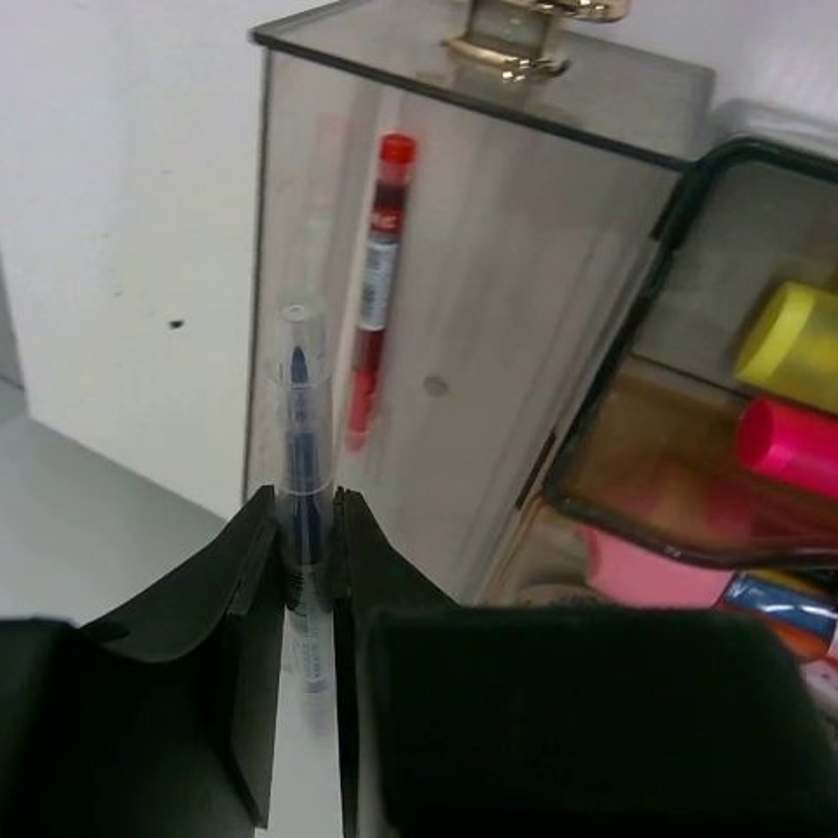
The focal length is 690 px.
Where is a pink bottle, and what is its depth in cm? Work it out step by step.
Location: (833, 458)
Edge pixels: (807, 490), (831, 417)
Apparent size = sqrt((831 - 807)^2 + (490 - 417)^2) = 77 px
True size ≈ 1.8 cm
Depth = focal length * true size / apparent size = 690 * 1.8 / 77 = 16.1 cm
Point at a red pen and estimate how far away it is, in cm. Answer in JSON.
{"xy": [398, 149], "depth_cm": 18.1}
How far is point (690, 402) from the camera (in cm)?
18.6
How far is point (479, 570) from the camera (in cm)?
27.3
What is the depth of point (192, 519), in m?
0.454
